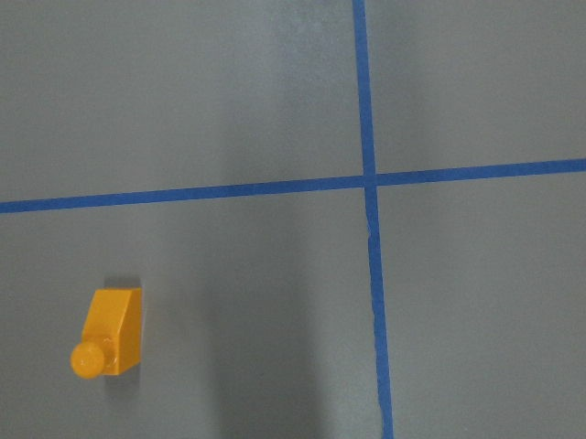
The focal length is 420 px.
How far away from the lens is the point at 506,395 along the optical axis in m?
0.326

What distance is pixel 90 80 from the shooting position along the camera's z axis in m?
0.372

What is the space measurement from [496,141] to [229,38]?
23.6 centimetres

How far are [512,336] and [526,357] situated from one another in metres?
0.019

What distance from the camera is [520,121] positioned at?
333 mm

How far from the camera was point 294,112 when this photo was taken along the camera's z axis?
352 mm

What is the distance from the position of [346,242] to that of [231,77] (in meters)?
0.170

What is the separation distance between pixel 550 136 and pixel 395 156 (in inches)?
4.74

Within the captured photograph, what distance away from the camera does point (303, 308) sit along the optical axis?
34.5cm

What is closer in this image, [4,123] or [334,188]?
[334,188]

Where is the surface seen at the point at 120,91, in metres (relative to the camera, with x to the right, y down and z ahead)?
(-0.151, -0.111, 0.369)

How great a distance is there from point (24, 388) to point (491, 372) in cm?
39.1

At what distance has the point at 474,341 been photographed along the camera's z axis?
330mm

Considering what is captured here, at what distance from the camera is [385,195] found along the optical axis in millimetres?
342

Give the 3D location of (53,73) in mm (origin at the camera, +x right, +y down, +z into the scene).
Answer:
(-214, -129, 376)

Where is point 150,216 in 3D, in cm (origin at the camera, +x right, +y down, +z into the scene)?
(-12.3, -0.2, 36.2)

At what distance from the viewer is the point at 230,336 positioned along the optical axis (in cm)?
35.1

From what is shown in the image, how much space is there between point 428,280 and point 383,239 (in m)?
0.048

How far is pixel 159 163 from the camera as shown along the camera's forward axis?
0.363 m

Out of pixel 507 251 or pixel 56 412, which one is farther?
pixel 56 412
